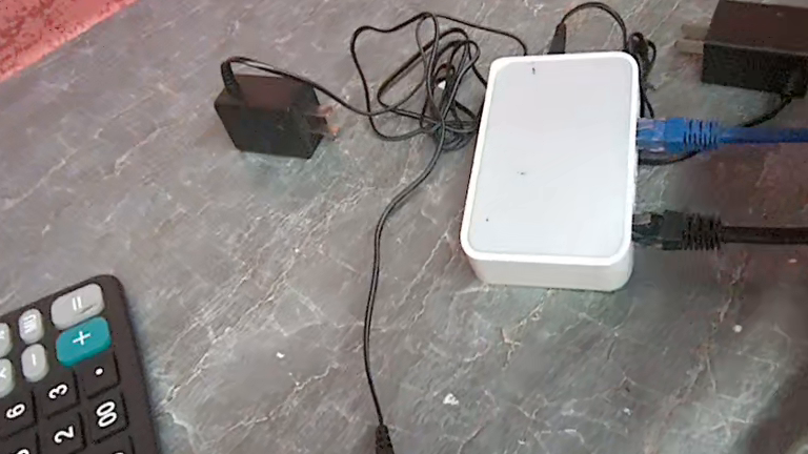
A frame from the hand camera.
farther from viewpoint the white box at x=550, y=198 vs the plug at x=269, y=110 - the plug
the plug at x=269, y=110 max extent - 60 mm
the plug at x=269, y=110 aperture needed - 41 mm
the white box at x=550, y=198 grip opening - 70 mm
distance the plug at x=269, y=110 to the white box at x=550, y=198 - 158 mm
